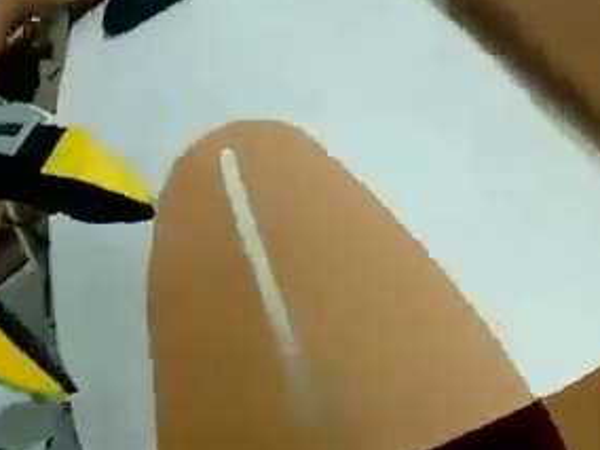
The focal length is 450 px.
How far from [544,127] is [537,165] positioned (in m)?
0.03

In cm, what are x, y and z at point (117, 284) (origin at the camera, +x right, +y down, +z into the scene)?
(-10.0, 2.7, 22.5)

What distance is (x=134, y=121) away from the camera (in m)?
0.29

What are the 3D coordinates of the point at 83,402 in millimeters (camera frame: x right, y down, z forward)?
(-117, 81, 196)

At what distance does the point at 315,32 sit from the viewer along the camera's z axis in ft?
0.96

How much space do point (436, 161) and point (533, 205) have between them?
0.173 ft

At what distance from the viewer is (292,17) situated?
1.020 ft

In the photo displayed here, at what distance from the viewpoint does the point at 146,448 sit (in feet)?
0.58

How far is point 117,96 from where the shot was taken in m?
0.32

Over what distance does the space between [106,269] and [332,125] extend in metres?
0.15

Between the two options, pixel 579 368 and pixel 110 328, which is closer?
pixel 579 368

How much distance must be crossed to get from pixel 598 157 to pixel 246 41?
9.69 inches

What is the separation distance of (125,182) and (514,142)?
0.600 feet

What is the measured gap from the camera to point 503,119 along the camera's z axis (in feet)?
0.72

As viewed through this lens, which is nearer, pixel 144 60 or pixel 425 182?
pixel 425 182

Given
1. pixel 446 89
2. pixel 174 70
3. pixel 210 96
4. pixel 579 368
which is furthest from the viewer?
pixel 174 70

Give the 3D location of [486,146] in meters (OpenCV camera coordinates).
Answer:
(0.093, -0.042, 0.211)

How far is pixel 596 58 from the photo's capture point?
0.600 feet

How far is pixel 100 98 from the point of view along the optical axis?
323 mm

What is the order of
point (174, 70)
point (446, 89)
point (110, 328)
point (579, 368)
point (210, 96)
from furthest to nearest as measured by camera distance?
1. point (174, 70)
2. point (210, 96)
3. point (446, 89)
4. point (110, 328)
5. point (579, 368)

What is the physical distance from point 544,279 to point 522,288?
0.036 feet

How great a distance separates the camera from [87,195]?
12.8cm

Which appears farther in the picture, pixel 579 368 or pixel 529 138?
pixel 529 138
